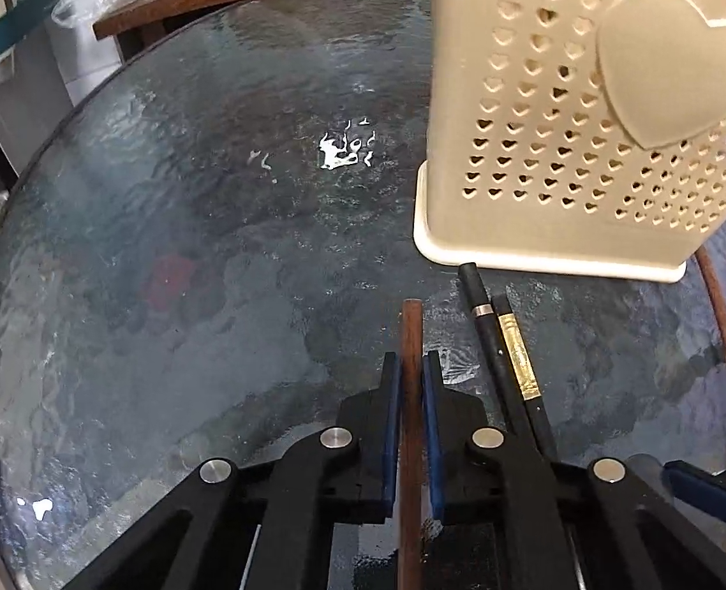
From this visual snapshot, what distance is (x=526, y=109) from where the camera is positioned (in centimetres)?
8.9

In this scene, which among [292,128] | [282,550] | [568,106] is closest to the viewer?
[282,550]

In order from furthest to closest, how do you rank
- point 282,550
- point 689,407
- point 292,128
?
point 292,128 > point 689,407 > point 282,550

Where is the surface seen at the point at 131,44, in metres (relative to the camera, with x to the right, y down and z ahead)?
(-0.464, -0.453, 0.536)

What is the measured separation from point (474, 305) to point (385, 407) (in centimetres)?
6.4

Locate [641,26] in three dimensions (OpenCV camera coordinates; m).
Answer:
(0.062, -0.061, 0.056)

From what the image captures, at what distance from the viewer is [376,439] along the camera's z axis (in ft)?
0.28

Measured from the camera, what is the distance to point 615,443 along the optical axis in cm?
11.3

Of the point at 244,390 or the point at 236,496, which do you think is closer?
the point at 236,496

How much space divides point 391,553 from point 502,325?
0.09 metres

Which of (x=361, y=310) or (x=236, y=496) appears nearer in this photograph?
(x=236, y=496)

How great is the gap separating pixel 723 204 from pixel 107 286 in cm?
26.8

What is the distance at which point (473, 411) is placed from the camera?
0.09 metres

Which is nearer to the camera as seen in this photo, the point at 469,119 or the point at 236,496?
the point at 236,496

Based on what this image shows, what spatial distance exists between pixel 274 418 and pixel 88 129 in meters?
0.28

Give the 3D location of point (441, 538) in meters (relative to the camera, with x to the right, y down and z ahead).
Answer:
(0.022, 0.078, 0.105)

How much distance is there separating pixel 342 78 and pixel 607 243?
19.9 cm

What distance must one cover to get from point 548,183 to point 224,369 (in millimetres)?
131

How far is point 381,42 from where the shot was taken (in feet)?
0.88

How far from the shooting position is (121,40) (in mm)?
520

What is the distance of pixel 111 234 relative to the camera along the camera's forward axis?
175 mm

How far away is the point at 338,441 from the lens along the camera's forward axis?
0.267 ft

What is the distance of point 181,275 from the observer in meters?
0.16
